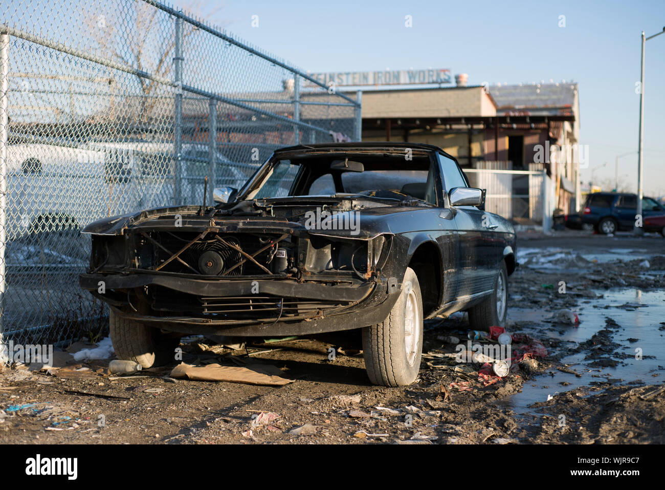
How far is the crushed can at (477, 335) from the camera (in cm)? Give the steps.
Opposite edges: (467, 335), (489, 334)
Real size: about 20.0 cm
Apparent size = sqrt((489 - 467)^2 + (335 - 334)^2) = 22 px
Focal length: about 670 px
Distance from the camera = focal length * real size / apparent size = 670 * 20.0 / 22 = 609.1 cm
